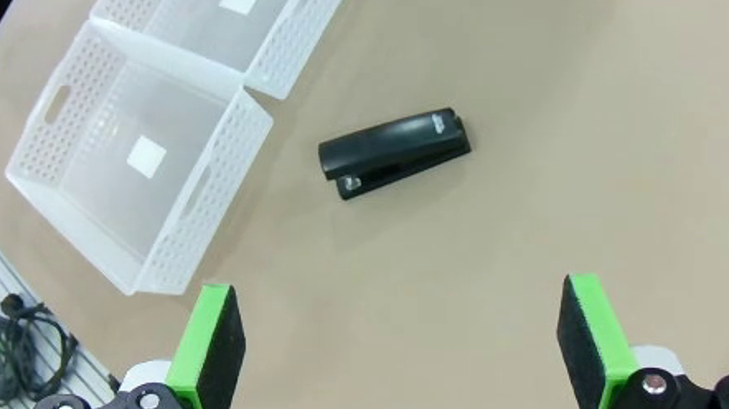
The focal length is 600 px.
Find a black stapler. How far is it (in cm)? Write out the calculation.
Location: (363, 160)
Endpoints: (325, 174), (462, 128)
Size in pixels = √((462 - 325)² + (174 - 128)²) = 145 px
Physical size ≈ 11.2 cm
Depth = focal length · physical size / size in pixels = 600 · 11.2 / 145 = 46.3 cm
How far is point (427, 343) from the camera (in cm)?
43.7
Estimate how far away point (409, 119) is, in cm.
47.1
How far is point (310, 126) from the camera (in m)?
0.555
